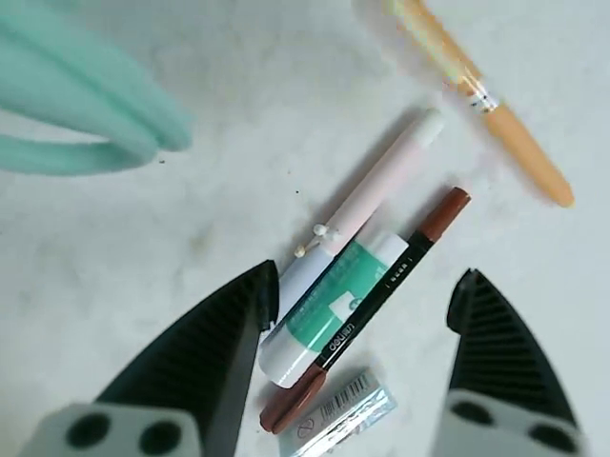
distance from camera to the pens @ (376, 298), in metres? Leave out the unit.
0.188

What's the range from the camera to the spot at (562, 322), in metres? Leave out the unit.
0.219

Along the viewing direction, how far away is the spot at (486, 427), in metres? Leave out the unit.
0.076

What's the depth to the spot at (491, 122), in metres? Leave out the unit.
0.185

The spot at (562, 322) and the pens @ (376, 298): distance, in metres? Leave out the unit.
0.105

